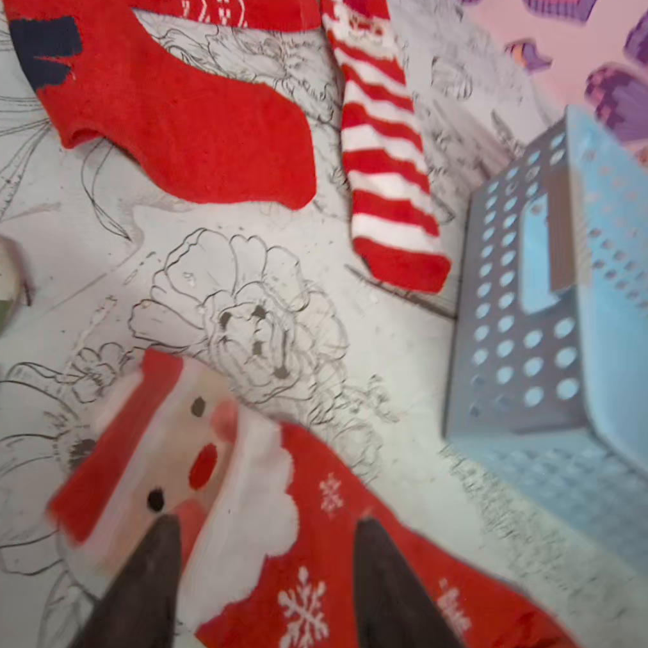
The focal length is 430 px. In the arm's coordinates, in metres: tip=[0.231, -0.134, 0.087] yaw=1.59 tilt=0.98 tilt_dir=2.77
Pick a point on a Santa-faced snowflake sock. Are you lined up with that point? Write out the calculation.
Santa-faced snowflake sock: at (270, 502)
Spot straight below the gripper: (161, 523)
Gap right in the image: about 0.036 m
Gap up in the image: about 0.006 m
Image right, in the arm's axes = (cos(yaw), sin(yaw)) = (cos(1.59), sin(1.59)) = (-0.019, 1.000)
Image up, in the arm's axes = (-sin(yaw), cos(yaw)) = (-1.000, -0.019)
Move = gap right * image right + gap up * image up = 0.036 * (-0.019, 1.000) + 0.006 * (-1.000, -0.019) = (-0.007, 0.036) m
New position = tip + move = (0.231, -0.134) + (-0.007, 0.036) = (0.224, -0.098) m
Length of the move = sqrt((-0.007)^2 + 0.036^2) = 0.037 m
Lined up (within 0.02 m)? 0.037 >= 0.02, so no
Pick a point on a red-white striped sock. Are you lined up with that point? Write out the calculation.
Red-white striped sock: at (394, 228)
Spot straight below the gripper: (161, 523)
Gap right in the image: about 0.124 m
Gap up in the image: about 0.147 m
Image right, in the arm's axes = (cos(yaw), sin(yaw)) = (cos(1.59), sin(1.59)) = (-0.019, 1.000)
Image up, in the arm's axes = (-sin(yaw), cos(yaw)) = (-1.000, -0.019)
Move = gap right * image right + gap up * image up = 0.124 * (-0.019, 1.000) + 0.147 * (-1.000, -0.019) = (-0.149, 0.121) m
New position = tip + move = (0.231, -0.134) + (-0.149, 0.121) = (0.082, -0.013) m
Length of the move = sqrt((-0.149)^2 + 0.121^2) = 0.192 m
Lined up (within 0.02 m)? 0.192 >= 0.02, so no
